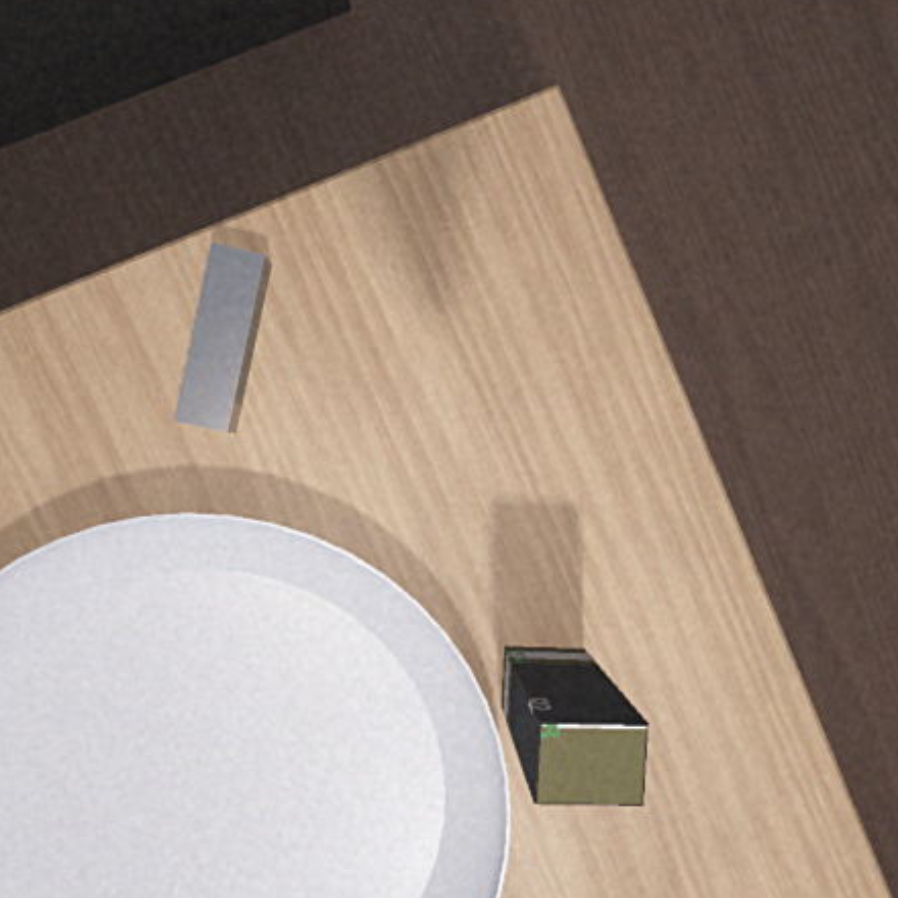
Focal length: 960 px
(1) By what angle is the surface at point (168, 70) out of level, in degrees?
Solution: about 89 deg
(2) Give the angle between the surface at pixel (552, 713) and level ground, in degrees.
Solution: about 89 deg
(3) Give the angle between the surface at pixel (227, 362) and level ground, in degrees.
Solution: about 0 deg
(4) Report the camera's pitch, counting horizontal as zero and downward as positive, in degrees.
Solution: about 88 deg
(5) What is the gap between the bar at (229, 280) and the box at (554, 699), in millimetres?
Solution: about 131 mm
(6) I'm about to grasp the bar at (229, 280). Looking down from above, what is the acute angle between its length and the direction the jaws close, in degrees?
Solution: about 78 deg
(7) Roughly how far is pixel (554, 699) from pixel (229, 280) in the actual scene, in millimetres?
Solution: about 186 mm
